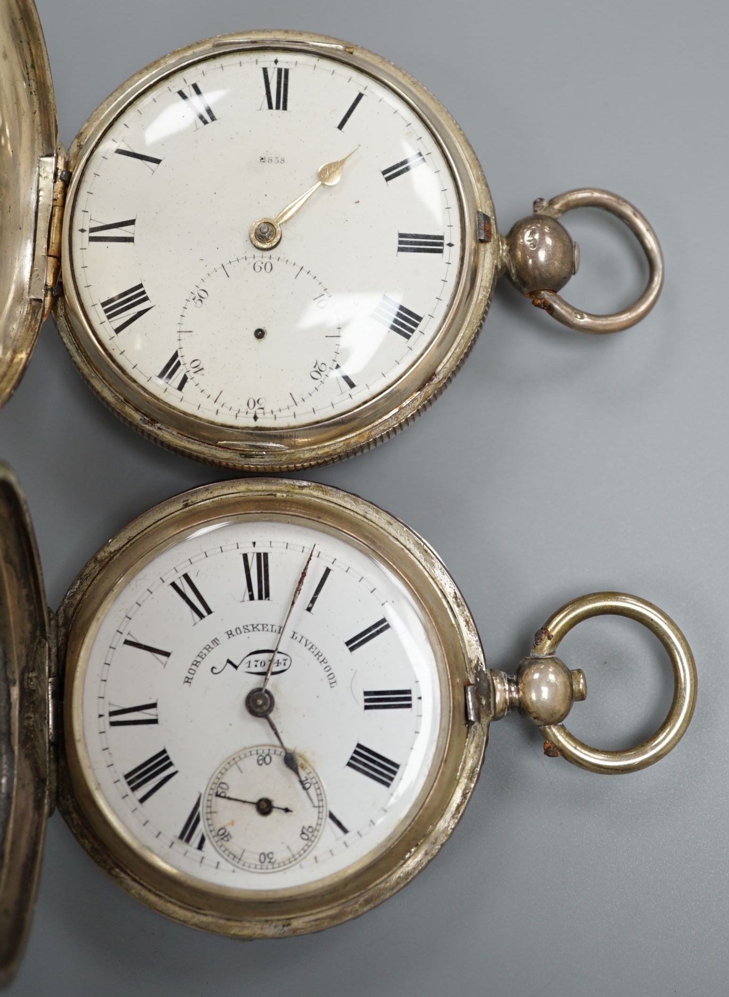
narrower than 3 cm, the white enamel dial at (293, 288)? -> No
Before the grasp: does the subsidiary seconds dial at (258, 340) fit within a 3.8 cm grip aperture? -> Yes
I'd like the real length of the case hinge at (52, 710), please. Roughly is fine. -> 2 cm
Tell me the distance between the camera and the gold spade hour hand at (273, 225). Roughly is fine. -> 18 cm
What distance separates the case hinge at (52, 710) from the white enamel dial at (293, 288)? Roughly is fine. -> 6 cm
